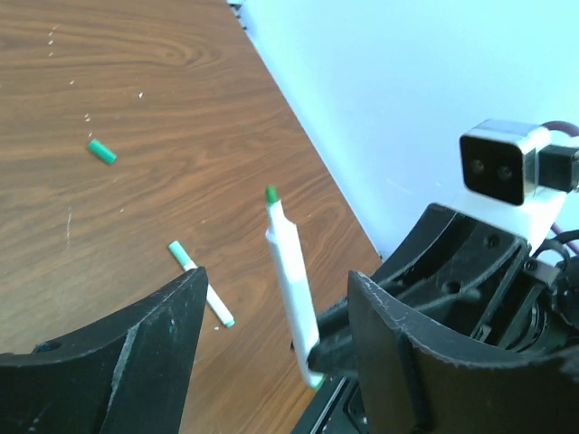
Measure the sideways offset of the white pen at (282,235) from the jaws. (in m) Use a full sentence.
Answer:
I need to move sideways to line up with the white pen at (282,235), and the move is 0.003 m right.
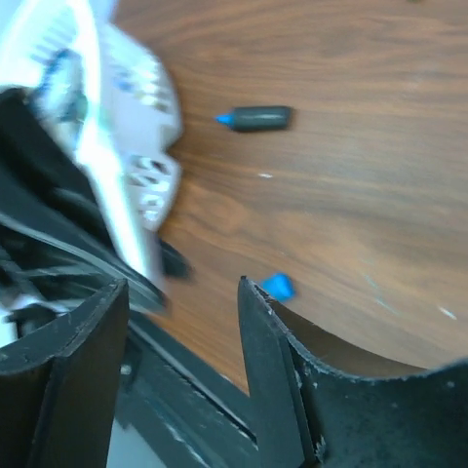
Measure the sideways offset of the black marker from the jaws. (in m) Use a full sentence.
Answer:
I need to move sideways to line up with the black marker, and the move is 0.084 m right.
